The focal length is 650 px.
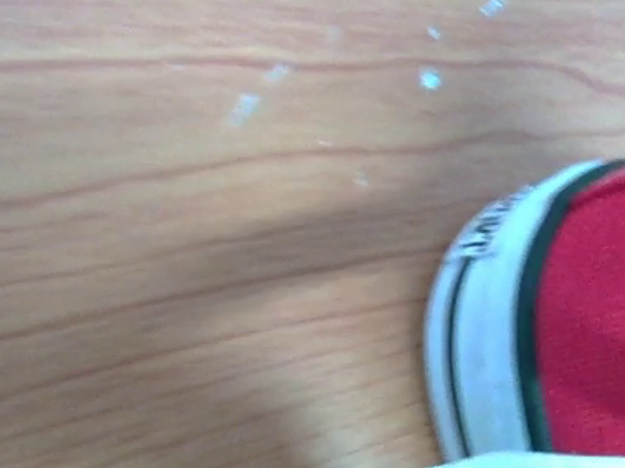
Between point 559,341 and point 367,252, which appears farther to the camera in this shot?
point 367,252

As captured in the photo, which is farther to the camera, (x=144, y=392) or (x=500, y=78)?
(x=500, y=78)

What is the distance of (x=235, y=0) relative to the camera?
0.11 meters

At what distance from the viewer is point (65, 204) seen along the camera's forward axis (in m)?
0.10

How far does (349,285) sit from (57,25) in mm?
59

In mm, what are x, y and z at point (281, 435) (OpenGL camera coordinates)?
(-5, -32, -102)

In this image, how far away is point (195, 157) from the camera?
10.5 centimetres

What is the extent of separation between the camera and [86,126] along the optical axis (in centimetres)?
9.9

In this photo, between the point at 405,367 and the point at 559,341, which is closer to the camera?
the point at 559,341

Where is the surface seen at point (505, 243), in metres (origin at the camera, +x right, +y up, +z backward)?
(0.030, -0.002, -0.099)

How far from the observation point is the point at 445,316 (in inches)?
4.25

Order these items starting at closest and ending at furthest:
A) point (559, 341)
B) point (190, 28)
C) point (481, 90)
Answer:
point (559, 341) → point (190, 28) → point (481, 90)

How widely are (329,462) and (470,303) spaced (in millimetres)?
35

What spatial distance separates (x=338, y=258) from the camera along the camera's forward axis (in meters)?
0.11

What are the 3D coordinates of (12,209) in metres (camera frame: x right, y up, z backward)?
(-0.041, 0.003, -0.094)

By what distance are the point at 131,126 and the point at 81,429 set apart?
0.147 ft

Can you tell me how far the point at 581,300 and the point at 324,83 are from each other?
0.189 ft

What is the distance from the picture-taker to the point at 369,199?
0.377 feet

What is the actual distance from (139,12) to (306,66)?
2.8 centimetres

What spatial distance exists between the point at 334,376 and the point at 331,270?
18 mm

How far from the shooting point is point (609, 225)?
0.09 m

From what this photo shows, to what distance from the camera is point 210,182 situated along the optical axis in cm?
10.5

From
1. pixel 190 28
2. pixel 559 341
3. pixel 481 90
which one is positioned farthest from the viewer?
pixel 481 90
